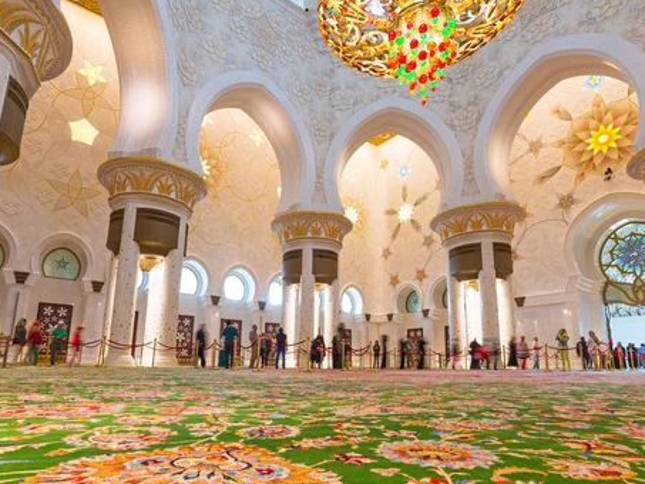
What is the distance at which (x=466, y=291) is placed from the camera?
11794 millimetres

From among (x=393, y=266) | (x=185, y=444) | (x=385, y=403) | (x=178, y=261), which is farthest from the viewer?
(x=393, y=266)

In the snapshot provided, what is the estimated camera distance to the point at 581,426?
5.48 ft

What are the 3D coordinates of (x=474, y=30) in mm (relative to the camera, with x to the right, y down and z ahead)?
(2757, -3821, 8182)

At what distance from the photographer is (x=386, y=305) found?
17.7 metres

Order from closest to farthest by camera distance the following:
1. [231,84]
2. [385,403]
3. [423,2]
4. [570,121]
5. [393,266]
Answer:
[385,403] < [423,2] < [231,84] < [570,121] < [393,266]

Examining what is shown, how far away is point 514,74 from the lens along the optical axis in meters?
10.5

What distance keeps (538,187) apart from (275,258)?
860 centimetres

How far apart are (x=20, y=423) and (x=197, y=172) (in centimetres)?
767

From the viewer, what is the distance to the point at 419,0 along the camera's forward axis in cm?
741

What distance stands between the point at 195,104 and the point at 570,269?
34.9 ft

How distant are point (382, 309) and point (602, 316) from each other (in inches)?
295

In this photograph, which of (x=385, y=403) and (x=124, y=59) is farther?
(x=124, y=59)

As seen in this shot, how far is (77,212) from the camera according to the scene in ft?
40.7

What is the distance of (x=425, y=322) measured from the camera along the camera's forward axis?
1647 cm

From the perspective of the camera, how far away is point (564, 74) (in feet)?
34.0

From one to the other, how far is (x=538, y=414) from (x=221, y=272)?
13.1 m

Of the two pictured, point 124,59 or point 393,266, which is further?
point 393,266

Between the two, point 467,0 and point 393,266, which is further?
point 393,266

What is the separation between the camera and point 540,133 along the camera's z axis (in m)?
13.9

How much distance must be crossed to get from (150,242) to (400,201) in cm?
1140

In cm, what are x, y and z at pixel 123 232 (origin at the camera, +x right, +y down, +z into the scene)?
(-345, -17, 836)

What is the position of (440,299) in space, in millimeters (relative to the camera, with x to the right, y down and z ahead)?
(4199, 2029, 16411)
